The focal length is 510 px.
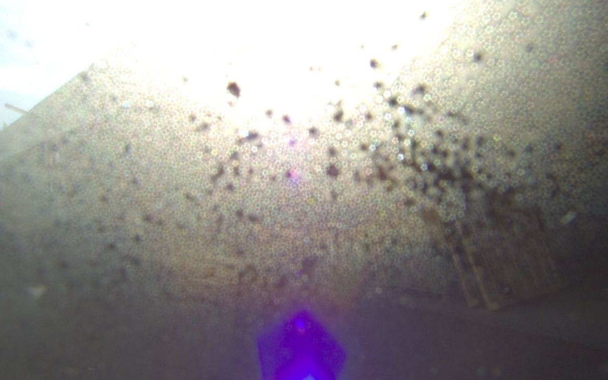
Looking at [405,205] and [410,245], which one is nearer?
[410,245]

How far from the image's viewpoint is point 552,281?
7.05m

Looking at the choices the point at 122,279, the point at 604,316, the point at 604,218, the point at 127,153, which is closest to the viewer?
the point at 604,316

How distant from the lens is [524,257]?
6852 mm

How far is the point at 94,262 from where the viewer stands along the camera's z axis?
11201mm

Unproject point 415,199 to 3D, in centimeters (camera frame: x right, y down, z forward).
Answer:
(166, 14, 762)

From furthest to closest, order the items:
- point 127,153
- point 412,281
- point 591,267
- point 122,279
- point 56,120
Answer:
point 127,153 > point 56,120 > point 591,267 > point 122,279 > point 412,281

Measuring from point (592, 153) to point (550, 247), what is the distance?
25.2ft

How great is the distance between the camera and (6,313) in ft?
20.7

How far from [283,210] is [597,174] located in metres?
10.5

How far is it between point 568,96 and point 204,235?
1243cm

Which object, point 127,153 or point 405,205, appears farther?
point 127,153

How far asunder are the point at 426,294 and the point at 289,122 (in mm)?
17711

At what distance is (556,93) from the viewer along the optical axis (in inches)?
643

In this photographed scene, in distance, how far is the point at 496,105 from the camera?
1801 centimetres

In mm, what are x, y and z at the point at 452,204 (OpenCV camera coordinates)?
(1808, 176, 6252)

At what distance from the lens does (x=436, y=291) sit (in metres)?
6.48

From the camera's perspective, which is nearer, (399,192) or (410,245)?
(410,245)

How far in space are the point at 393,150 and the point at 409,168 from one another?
52.8 inches

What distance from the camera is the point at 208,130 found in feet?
89.8

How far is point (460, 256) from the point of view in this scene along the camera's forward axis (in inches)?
248

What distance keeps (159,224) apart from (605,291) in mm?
11985

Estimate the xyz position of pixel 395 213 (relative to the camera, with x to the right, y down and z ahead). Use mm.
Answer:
(1429, 358, 7927)
